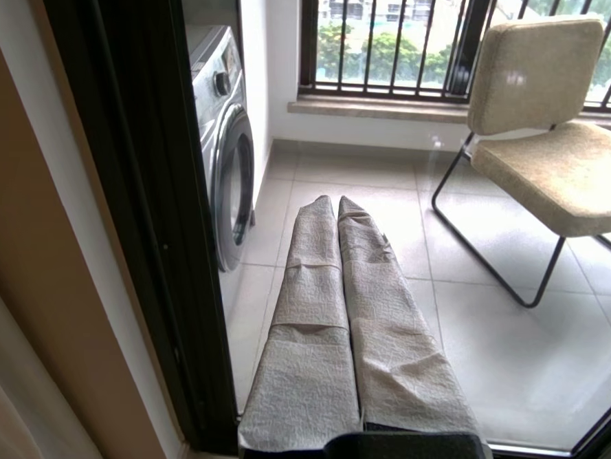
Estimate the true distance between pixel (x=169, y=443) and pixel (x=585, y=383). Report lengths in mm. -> 1199 millimetres.
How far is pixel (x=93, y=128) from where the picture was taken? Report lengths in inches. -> 20.9 inches.
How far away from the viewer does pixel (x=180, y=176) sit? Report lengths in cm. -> 63.2 centimetres.
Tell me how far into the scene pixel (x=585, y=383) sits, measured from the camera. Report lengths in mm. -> 1342 millimetres.
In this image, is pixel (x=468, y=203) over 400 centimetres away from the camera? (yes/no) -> No.
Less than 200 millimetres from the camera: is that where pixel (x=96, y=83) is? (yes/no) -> No.
